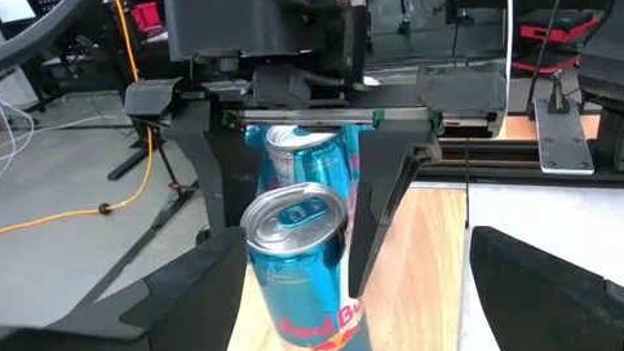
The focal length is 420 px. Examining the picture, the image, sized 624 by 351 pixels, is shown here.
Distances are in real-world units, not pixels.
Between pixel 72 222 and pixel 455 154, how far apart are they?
7.535 ft

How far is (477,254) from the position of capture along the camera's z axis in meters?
0.10

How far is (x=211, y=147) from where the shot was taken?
0.20 metres

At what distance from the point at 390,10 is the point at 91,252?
9.891ft

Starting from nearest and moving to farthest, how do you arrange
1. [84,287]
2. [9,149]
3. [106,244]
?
1. [84,287]
2. [106,244]
3. [9,149]

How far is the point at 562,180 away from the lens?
0.45 m

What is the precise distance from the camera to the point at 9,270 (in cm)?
199.6

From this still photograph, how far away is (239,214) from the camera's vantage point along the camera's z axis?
0.708 feet

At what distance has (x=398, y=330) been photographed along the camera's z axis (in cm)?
28.8

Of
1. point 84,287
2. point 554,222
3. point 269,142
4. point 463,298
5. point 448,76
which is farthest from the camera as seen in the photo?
point 84,287

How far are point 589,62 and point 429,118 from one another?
0.33 m

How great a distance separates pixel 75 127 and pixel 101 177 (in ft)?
3.98

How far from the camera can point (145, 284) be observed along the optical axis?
73 millimetres

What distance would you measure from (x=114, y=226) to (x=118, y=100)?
208.4 centimetres

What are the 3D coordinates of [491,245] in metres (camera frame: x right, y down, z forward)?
(0.040, 0.016, 0.093)

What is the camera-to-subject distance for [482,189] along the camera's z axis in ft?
1.54

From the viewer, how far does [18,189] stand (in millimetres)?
2738

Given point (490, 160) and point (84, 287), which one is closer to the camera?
point (490, 160)

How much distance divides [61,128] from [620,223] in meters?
4.05

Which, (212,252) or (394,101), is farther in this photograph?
(394,101)

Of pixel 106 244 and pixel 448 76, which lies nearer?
pixel 448 76

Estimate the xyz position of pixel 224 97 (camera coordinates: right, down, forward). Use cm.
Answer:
(-4.4, -3.9, 20.8)

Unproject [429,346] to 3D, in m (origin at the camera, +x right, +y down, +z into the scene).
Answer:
(0.077, 0.113, 0.274)
